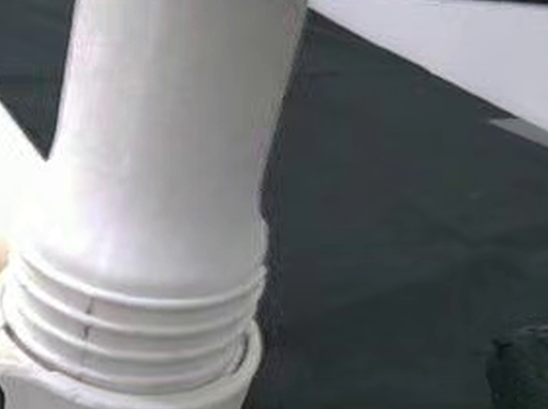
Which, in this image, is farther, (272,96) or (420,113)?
(420,113)

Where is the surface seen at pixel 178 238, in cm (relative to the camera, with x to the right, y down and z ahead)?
(-1.8, 0.7, 14.6)

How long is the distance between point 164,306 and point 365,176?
0.914 ft

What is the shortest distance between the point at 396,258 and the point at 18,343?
211 mm

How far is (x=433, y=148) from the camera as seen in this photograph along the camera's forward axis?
0.489 meters

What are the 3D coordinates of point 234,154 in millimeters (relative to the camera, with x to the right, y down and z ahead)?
(-7, -9, 145)

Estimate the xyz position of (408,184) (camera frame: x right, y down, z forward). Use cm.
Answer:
(6.9, -1.0, 42.4)

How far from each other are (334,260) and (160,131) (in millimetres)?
196

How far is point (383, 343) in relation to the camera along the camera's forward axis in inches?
10.95

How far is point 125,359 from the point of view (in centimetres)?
15.1

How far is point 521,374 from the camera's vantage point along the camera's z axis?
93 millimetres

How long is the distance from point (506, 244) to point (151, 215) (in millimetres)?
279

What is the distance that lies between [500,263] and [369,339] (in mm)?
114

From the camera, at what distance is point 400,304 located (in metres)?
0.307

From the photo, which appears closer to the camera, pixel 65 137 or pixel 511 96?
pixel 65 137

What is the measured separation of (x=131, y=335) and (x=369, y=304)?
0.538ft

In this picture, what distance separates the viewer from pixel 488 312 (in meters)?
0.323

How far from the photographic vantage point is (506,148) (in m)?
0.528

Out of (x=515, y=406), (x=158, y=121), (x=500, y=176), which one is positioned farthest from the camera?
(x=500, y=176)

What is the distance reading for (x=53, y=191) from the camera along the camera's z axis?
0.494 feet

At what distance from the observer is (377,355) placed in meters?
0.270

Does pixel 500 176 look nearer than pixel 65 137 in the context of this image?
No

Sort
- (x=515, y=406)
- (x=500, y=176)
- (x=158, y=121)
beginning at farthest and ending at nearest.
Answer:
(x=500, y=176), (x=158, y=121), (x=515, y=406)
